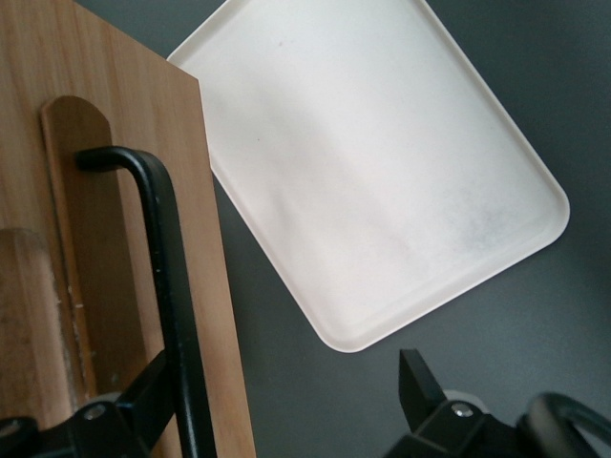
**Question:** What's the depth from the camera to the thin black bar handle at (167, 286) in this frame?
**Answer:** 12.5 centimeters

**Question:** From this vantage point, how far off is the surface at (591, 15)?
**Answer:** 31.1 centimeters

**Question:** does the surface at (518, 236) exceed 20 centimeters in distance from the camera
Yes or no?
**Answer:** Yes

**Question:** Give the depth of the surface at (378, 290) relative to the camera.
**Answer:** 37.9 centimeters

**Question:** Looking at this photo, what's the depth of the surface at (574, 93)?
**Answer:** 31.9 centimeters

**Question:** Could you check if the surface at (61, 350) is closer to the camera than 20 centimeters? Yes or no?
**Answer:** Yes

